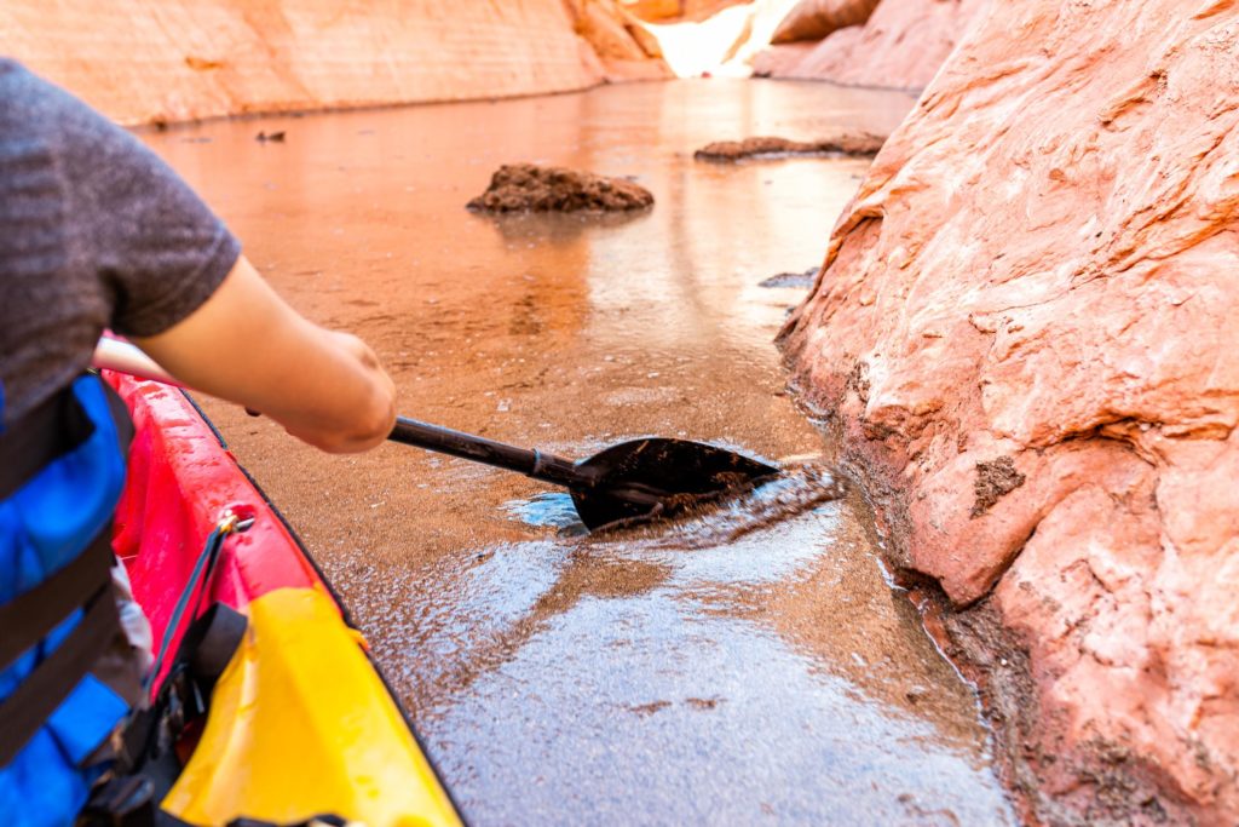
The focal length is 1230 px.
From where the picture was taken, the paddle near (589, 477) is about 202 cm away.
